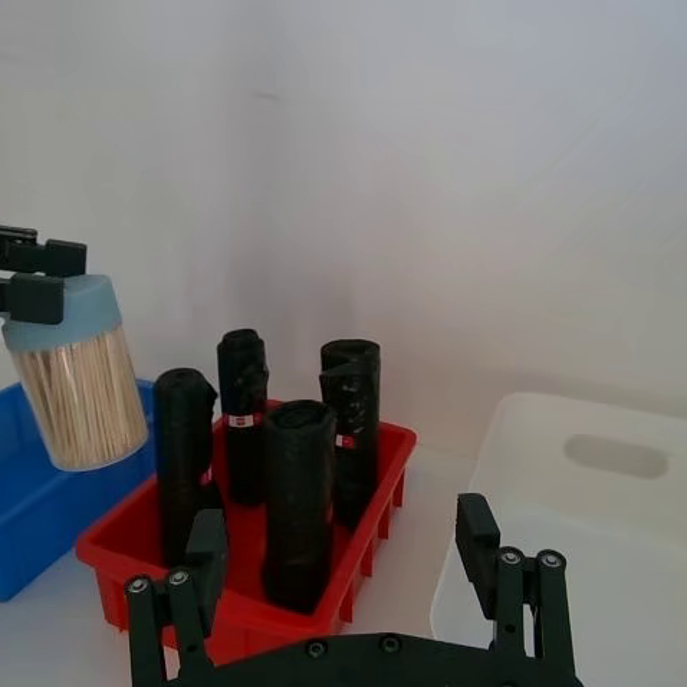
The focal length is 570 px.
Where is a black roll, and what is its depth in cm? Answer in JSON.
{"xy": [299, 427], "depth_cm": 33.8}
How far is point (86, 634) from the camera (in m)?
0.386
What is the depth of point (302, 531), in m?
0.355
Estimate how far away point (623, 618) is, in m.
0.397
